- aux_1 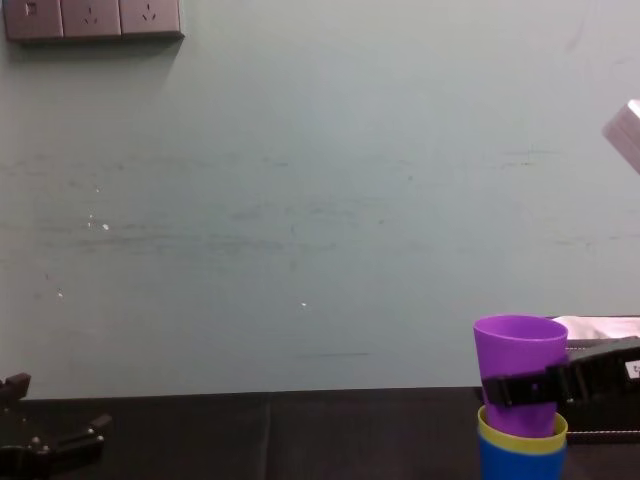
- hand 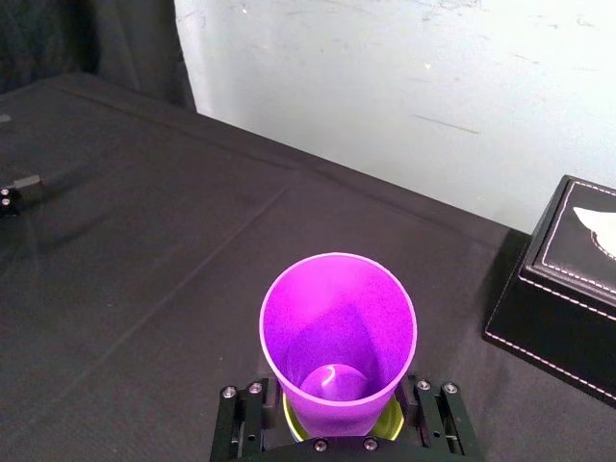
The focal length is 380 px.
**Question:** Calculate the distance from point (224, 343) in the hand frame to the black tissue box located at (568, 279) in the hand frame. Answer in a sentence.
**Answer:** The distance separating point (224, 343) in the hand frame and the black tissue box located at (568, 279) in the hand frame is roughly 0.261 m.

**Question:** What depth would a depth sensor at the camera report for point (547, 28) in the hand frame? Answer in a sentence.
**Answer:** The depth of point (547, 28) in the hand frame is 0.494 m.

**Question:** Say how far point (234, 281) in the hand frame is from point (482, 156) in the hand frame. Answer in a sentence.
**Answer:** The segment joining point (234, 281) in the hand frame and point (482, 156) in the hand frame has a length of 0.499 m.

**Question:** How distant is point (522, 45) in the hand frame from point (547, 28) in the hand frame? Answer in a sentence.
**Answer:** Point (547, 28) in the hand frame and point (522, 45) in the hand frame are 0.034 m apart.

